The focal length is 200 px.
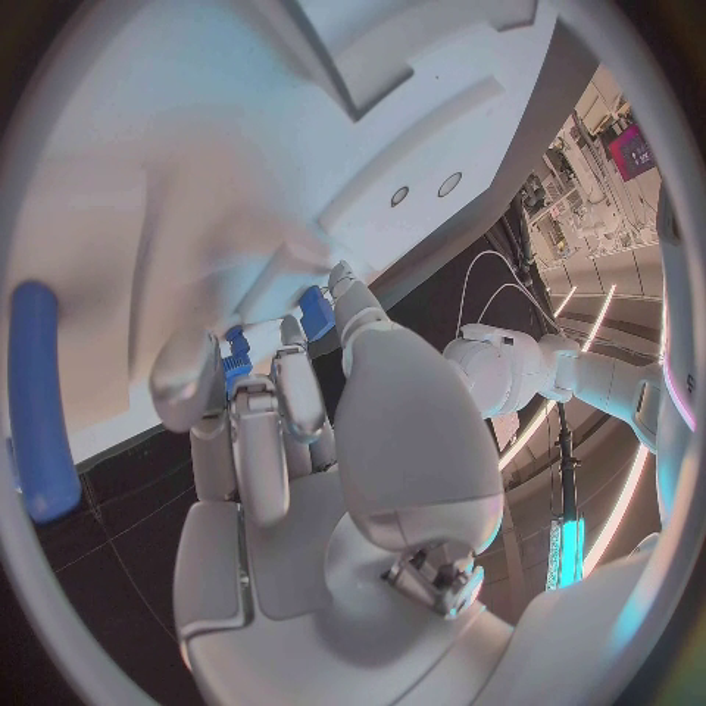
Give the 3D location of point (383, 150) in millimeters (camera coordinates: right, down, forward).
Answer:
(17, -73, 71)

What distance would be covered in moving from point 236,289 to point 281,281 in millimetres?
26

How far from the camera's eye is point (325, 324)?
0.413 ft

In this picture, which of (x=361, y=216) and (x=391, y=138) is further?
(x=361, y=216)

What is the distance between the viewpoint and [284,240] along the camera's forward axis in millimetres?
88

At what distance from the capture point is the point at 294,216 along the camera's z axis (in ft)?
0.26

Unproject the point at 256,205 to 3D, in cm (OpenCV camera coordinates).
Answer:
(-3.3, -4.4, 6.1)

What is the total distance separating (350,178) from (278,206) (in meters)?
0.04

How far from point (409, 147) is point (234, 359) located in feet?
0.46

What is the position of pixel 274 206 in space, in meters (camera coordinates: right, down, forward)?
(-0.028, -0.046, 0.067)

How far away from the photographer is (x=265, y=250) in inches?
3.35

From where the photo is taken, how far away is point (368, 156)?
0.07 m

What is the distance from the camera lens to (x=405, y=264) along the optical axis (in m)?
0.27

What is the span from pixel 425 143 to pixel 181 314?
13.2cm

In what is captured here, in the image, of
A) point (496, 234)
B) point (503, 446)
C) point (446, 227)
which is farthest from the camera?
point (503, 446)

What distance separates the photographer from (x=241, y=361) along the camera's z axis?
12.6cm

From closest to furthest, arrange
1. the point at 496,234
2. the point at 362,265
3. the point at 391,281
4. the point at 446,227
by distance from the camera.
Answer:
1. the point at 362,265
2. the point at 446,227
3. the point at 391,281
4. the point at 496,234

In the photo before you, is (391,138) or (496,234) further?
(496,234)

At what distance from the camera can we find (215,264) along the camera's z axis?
0.07m

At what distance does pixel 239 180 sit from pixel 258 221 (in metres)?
0.02

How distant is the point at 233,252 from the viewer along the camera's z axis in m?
0.07

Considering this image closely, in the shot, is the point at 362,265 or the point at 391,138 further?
the point at 362,265

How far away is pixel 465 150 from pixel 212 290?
6.05 inches
